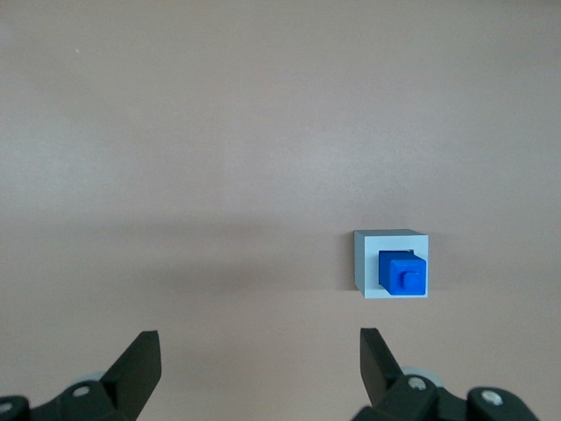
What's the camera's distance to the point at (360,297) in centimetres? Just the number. 56.5
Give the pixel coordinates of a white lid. Not found.
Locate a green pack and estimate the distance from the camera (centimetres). Not found.
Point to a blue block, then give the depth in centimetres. (402,273), 42.2 centimeters
